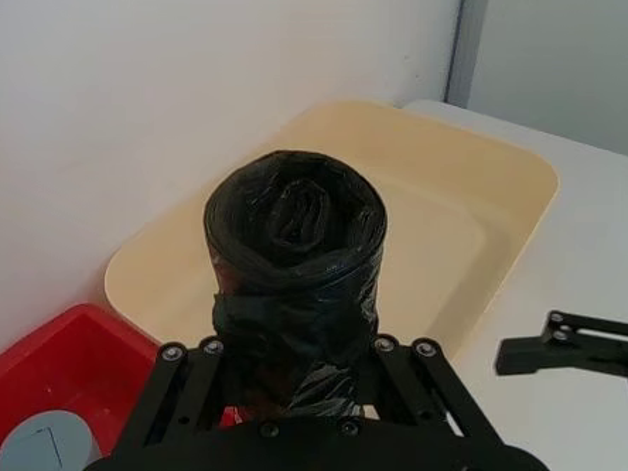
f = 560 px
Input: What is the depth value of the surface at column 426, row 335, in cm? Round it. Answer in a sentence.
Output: Measured from the camera, the surface at column 426, row 335 is 45cm away.
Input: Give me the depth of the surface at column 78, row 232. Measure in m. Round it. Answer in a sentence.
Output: The distance between the lens and the surface at column 78, row 232 is 0.37m.
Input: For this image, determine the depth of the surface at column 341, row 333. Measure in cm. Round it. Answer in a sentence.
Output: In this image, the depth of the surface at column 341, row 333 is roughly 15cm.
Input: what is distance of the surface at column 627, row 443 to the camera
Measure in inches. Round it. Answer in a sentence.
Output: From where the picture was taken, the surface at column 627, row 443 is about 15in away.
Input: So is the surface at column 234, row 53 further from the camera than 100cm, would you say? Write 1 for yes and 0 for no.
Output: 0
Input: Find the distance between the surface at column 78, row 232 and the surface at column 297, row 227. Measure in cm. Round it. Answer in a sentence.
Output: Going straight from the surface at column 78, row 232 to the surface at column 297, row 227 covers 28cm.
